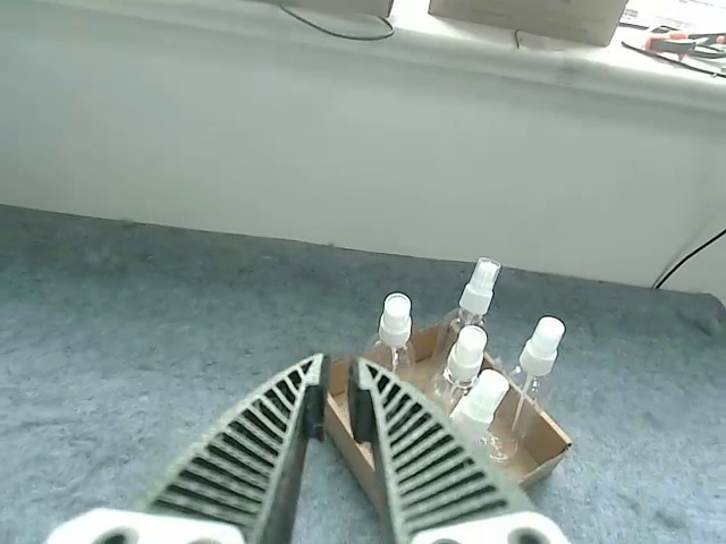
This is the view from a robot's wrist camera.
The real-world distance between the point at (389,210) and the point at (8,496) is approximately 0.44 metres.
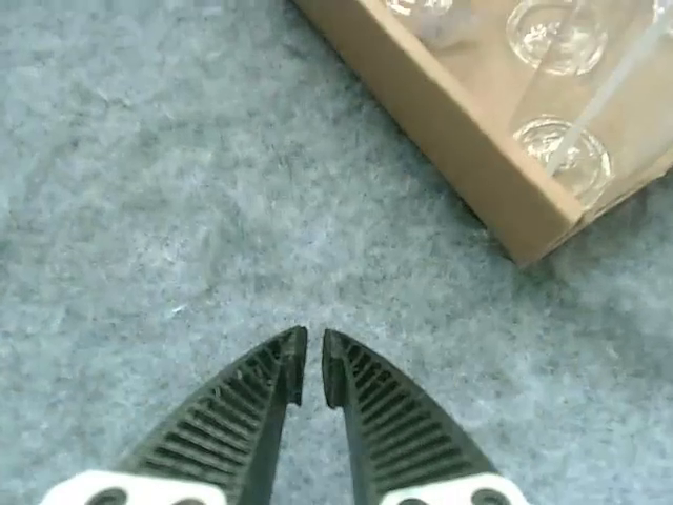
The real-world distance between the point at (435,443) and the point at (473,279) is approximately 0.08 metres.
